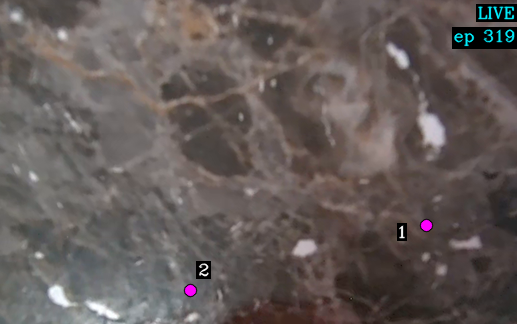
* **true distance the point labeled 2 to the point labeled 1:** 4.5 cm.
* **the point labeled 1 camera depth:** 7.9 cm.
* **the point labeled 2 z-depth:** 8.4 cm.
